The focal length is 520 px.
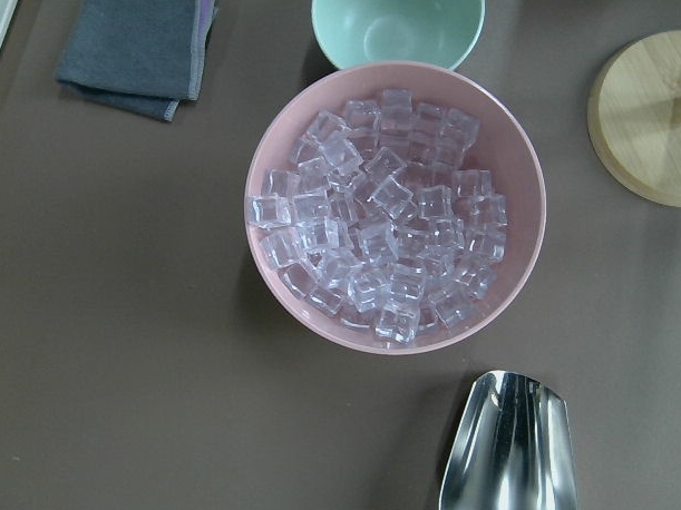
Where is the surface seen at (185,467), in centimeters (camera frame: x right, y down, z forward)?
(-12.7, 17.4, 42.0)

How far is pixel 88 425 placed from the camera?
0.430 metres

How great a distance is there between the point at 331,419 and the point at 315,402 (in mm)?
18

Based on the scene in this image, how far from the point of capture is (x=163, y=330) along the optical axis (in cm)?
43.8

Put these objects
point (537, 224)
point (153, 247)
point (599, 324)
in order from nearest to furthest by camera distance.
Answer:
point (537, 224) < point (599, 324) < point (153, 247)

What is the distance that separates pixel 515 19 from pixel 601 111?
0.370 feet

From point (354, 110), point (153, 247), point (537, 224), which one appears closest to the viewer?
point (537, 224)

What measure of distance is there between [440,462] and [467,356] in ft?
0.281

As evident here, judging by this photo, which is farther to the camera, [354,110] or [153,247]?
[153,247]

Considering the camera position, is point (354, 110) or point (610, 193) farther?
point (610, 193)

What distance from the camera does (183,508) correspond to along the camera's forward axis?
416 mm

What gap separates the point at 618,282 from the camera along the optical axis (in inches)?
16.51

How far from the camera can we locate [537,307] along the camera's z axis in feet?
1.380

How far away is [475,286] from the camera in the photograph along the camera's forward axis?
1.180 ft

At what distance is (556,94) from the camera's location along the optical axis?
444 millimetres

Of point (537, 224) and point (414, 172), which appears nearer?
point (537, 224)

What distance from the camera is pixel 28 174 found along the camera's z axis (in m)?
0.465

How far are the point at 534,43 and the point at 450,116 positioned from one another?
142 mm

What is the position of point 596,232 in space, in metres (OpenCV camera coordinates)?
(0.211, -0.019, 0.426)

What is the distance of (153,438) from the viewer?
1.396 ft

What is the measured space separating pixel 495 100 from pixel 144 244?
1.013 feet

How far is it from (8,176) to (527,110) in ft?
1.531

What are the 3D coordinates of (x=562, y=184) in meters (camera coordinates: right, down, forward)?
(0.186, -0.059, 0.433)
